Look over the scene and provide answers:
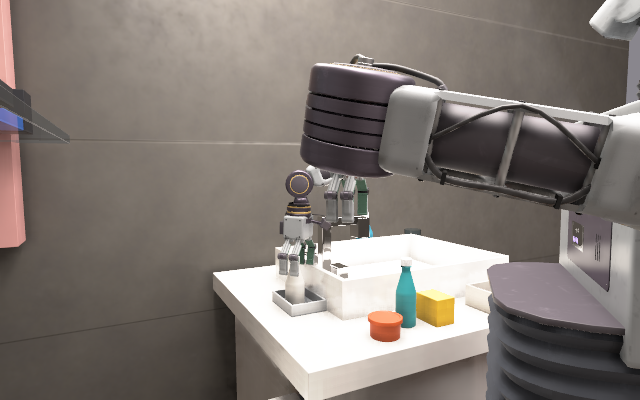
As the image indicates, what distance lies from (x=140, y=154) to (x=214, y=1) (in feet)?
1.905

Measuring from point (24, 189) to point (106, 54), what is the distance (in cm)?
47.4

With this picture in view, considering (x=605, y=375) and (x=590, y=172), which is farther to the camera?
(x=605, y=375)

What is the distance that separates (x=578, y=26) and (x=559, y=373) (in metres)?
2.426

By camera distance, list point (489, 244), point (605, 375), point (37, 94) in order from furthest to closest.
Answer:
1. point (489, 244)
2. point (37, 94)
3. point (605, 375)

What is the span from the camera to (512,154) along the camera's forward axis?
13.98 inches

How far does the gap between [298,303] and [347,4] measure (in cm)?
119.8

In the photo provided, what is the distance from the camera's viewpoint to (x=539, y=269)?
724 millimetres

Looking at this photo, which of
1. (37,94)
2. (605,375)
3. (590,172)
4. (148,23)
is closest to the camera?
(590,172)

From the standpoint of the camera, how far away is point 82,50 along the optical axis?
1.267 metres

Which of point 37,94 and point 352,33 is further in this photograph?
point 352,33

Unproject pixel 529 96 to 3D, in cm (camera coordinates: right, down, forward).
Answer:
(108.9, -53.8, 216.8)

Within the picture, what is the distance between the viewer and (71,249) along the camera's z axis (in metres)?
1.293

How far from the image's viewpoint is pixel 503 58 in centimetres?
206.4

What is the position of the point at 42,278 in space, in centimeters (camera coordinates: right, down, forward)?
(-84.1, 23.8, 126.4)

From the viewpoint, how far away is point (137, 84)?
4.401ft

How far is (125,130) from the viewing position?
4.382 feet

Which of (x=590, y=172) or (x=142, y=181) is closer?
(x=590, y=172)

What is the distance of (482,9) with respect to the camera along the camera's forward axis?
6.491 ft

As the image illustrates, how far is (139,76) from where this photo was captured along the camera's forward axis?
1.342 metres

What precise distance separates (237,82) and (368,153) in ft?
3.984

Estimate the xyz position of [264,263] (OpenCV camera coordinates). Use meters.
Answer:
(-0.210, 0.241, 1.581)

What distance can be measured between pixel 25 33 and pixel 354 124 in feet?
4.188
